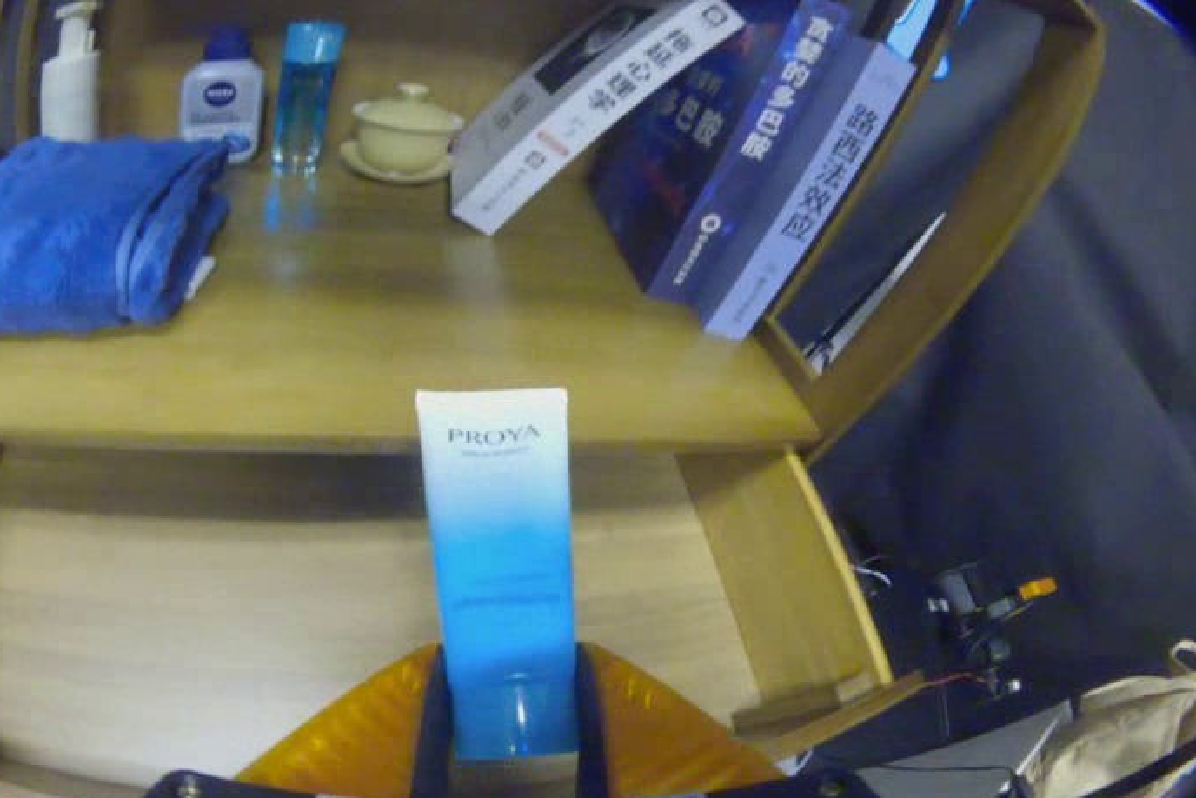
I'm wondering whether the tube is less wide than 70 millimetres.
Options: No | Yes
Yes
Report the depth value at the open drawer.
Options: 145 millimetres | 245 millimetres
245 millimetres
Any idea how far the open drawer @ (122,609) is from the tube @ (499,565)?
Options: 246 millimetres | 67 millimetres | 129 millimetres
246 millimetres
